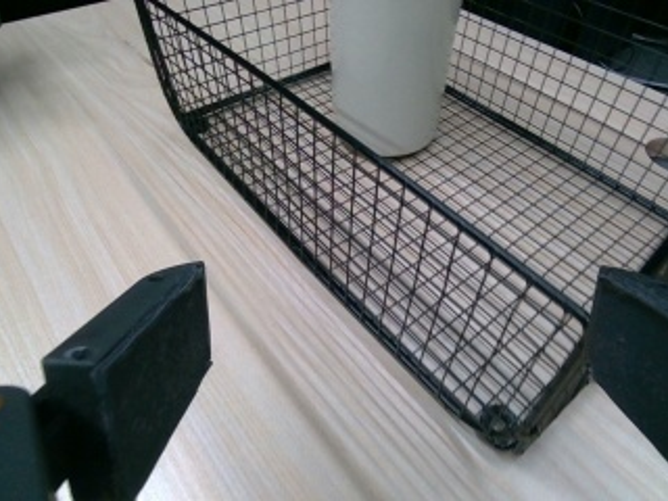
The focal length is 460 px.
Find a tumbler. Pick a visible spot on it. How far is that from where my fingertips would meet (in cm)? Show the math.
Where the fingertips would meet: pixel (387, 276), depth ≈ 11.2 cm
Tumbler: pixel (391, 72), depth ≈ 27.3 cm
Ahead = object depth - fingertip depth = 27.3 - 11.2 = 16.1 cm
Right of the fingertips ≈ 1.5 cm
Down from the fingertips ≈ -11.4 cm
Distance = √(ahead² + right² + down²) = √(16.1² + 1.5² + (-11.4)²) = 19.8 cm
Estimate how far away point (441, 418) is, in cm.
20.6
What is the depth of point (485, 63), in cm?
42.4
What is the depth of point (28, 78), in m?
0.400
